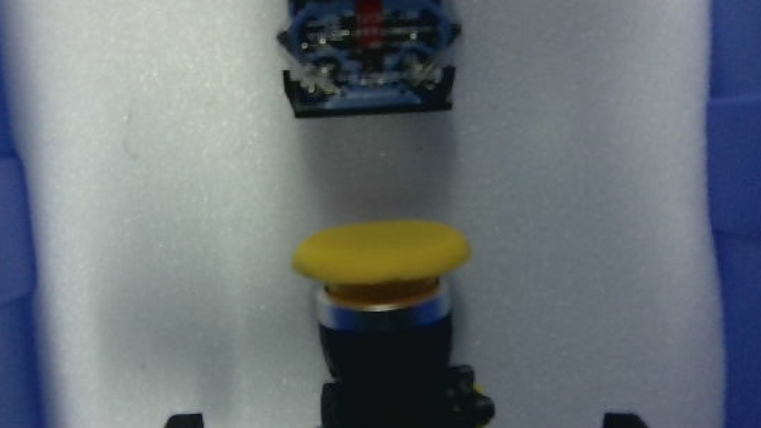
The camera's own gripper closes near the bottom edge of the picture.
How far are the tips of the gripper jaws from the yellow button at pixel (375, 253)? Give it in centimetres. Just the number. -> 5.1
